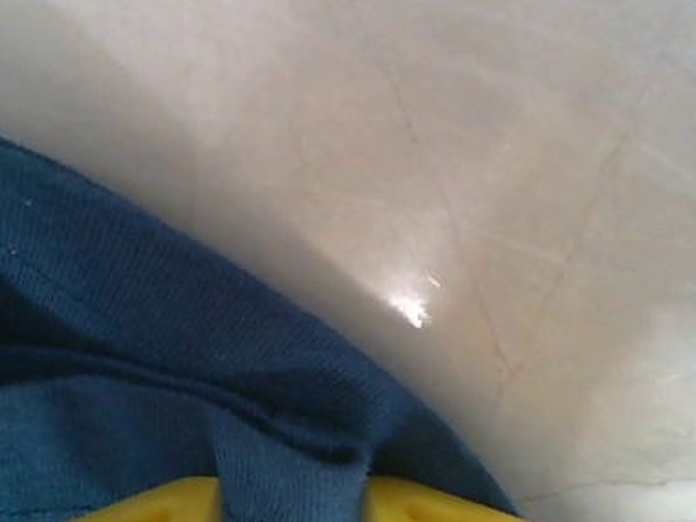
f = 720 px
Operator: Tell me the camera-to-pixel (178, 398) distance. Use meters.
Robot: I'd estimate 0.082 m.
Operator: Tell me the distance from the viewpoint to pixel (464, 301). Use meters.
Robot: Around 0.077 m.
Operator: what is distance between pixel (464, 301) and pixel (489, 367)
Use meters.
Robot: Around 0.009 m.
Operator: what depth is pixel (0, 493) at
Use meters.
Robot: 0.086 m.
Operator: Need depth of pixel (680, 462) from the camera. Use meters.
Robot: Approximately 0.083 m.
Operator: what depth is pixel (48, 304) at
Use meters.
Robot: Pixel (48, 304) sits about 0.079 m away.
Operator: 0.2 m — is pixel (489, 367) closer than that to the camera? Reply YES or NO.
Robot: YES
